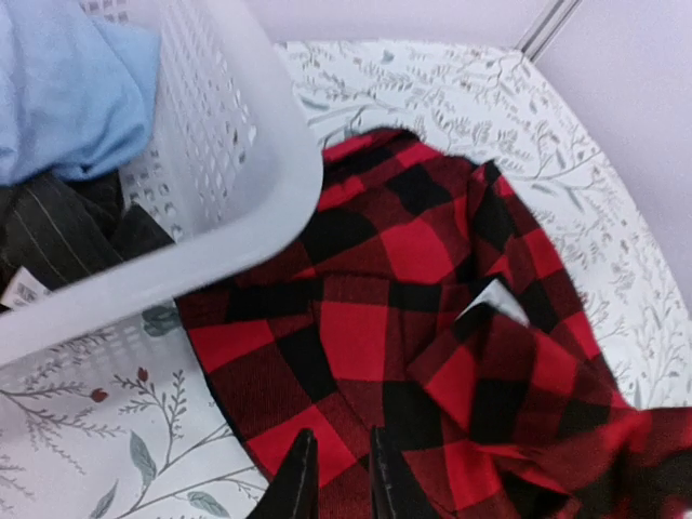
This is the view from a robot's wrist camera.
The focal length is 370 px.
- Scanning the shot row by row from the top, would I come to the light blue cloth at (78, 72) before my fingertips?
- yes
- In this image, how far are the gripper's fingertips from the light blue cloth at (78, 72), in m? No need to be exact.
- about 0.23 m
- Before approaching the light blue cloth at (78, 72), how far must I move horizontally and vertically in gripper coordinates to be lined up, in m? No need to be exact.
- left: 0.15 m, up: 0.11 m
